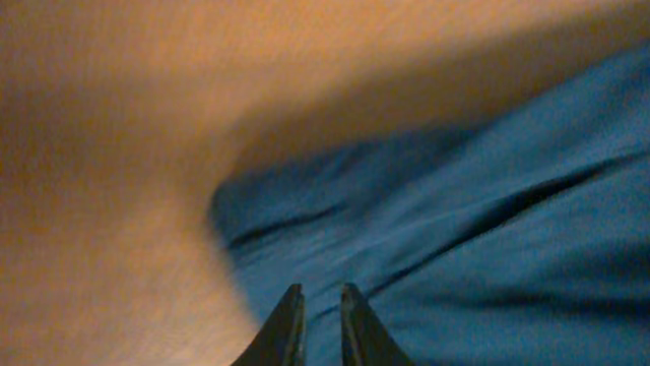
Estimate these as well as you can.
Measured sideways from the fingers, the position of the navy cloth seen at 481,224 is 9.1 cm right.
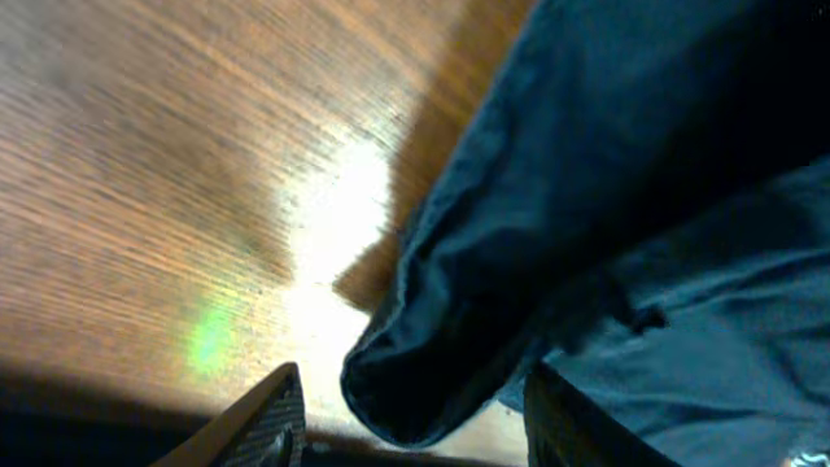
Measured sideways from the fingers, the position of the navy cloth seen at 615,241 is 4.6 cm right.
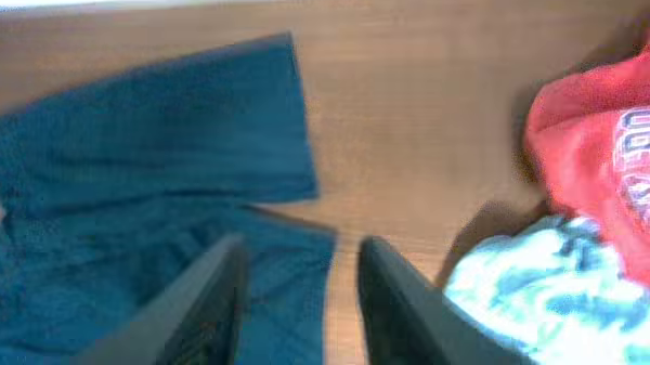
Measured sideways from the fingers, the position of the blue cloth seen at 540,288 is 21.7 cm right.
